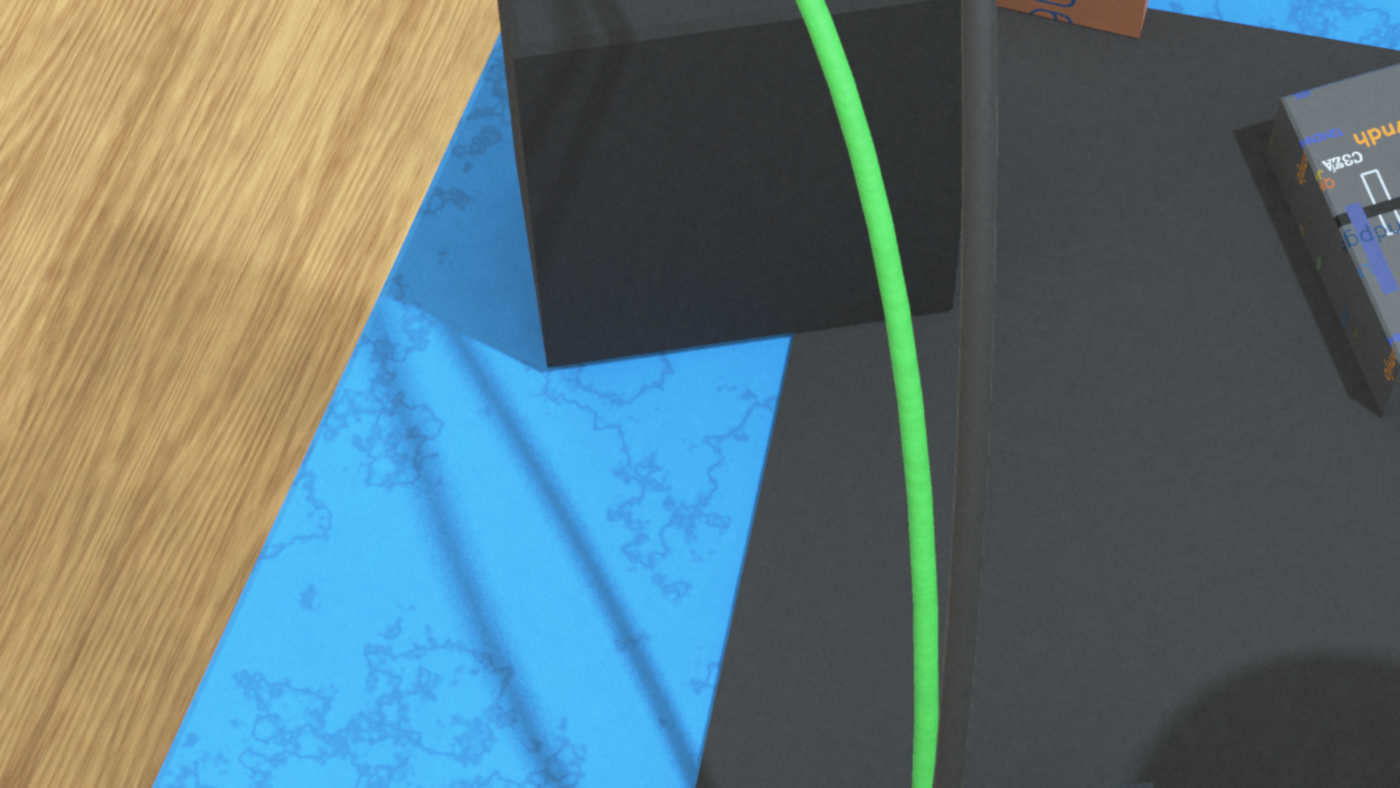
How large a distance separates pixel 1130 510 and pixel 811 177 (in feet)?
0.382

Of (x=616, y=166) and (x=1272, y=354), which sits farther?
(x=1272, y=354)

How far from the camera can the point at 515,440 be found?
895 millimetres

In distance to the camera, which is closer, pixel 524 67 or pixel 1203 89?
pixel 524 67

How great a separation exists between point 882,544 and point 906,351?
0.179 meters

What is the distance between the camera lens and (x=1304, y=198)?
901 millimetres

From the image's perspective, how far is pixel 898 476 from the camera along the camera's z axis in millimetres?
887

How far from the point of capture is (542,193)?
2.694ft

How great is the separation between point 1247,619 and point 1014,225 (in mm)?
114

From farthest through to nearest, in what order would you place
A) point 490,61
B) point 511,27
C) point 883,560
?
point 490,61
point 883,560
point 511,27

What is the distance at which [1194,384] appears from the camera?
89.6 cm

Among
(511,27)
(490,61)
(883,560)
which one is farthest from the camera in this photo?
(490,61)

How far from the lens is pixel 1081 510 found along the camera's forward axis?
0.882 metres

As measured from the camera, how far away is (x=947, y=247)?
2.866ft

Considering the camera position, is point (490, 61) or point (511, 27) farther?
point (490, 61)

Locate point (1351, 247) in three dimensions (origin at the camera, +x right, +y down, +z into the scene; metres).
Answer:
(0.150, -0.034, 0.879)

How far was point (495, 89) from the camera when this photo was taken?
936 millimetres

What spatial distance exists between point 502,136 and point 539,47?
0.533ft

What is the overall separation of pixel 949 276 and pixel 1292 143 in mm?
88

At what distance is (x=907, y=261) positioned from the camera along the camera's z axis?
877 mm

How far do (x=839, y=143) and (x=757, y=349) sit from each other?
9.5cm

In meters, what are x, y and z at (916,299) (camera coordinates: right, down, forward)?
(0.051, -0.022, 0.895)

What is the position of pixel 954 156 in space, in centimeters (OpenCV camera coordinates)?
(5.6, -5.2, 83.5)
